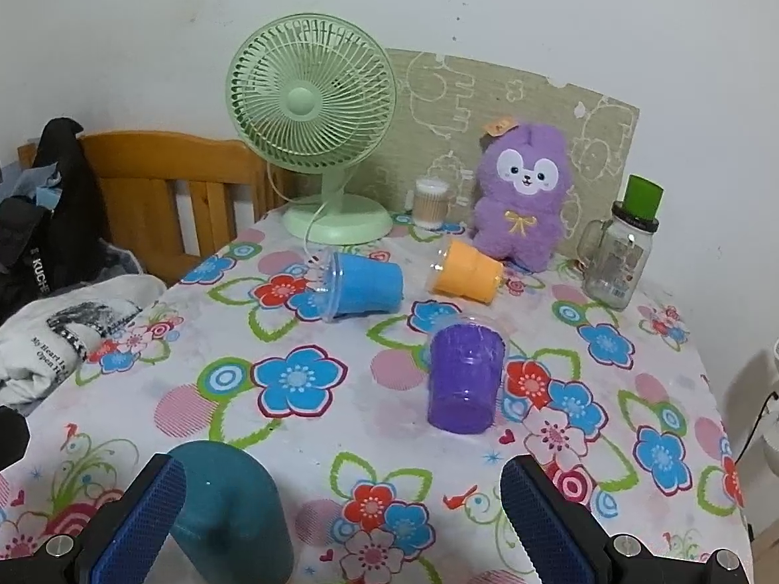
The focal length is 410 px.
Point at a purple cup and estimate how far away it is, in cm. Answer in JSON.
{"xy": [465, 348], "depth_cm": 31.9}
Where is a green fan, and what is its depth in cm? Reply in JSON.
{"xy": [310, 85], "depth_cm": 40.4}
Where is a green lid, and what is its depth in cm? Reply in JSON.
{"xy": [642, 201], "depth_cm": 39.8}
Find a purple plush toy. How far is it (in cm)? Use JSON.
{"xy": [524, 172], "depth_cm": 49.7}
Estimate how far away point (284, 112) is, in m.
0.429
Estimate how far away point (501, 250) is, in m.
0.550
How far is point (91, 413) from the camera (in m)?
0.325
